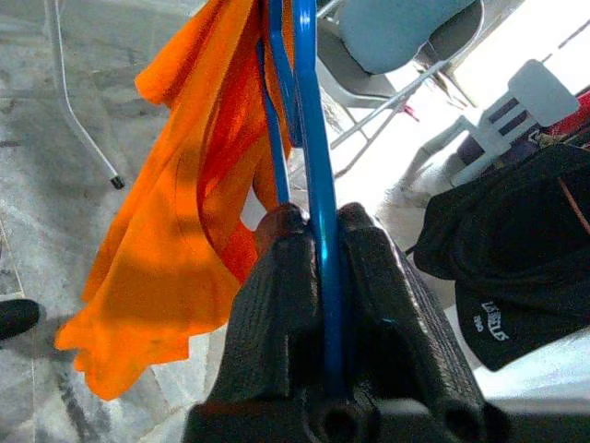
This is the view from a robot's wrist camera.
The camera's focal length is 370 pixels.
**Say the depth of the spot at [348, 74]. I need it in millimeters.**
1036mm

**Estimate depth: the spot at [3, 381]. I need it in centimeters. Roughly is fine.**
63cm

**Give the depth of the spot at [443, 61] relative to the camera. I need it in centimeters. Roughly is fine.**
104cm

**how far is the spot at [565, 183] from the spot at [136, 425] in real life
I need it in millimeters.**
937mm

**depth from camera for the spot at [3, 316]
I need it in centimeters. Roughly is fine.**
65cm

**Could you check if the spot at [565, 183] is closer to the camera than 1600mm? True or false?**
true

